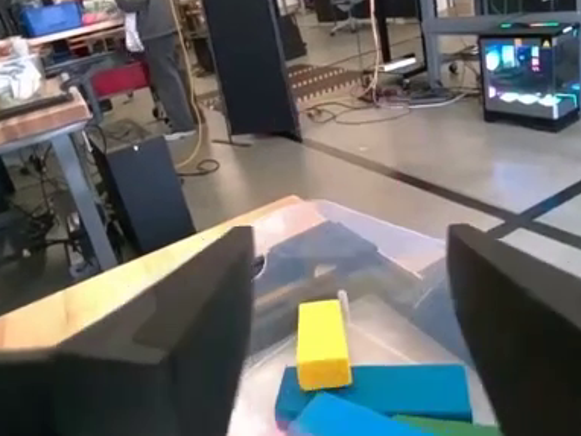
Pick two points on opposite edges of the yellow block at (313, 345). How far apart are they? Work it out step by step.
Actual size ≈ 2.5 cm
Endpoints: (297, 348), (345, 342)
Size in pixels = √((345 − 297)² + (348 − 342)²) = 48 px
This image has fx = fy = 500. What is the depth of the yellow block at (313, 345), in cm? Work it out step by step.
Depth = focal length × actual size ÷ size in pixels = 500 × 2.5 ÷ 48 = 26.0 cm
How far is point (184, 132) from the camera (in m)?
3.697
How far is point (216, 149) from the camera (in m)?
3.393
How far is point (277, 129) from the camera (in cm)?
345.2
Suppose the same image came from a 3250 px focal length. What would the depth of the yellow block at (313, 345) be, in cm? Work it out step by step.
Depth = focal length × actual size ÷ size in pixels = 3250 × 2.5 ÷ 48 = 169.3 cm
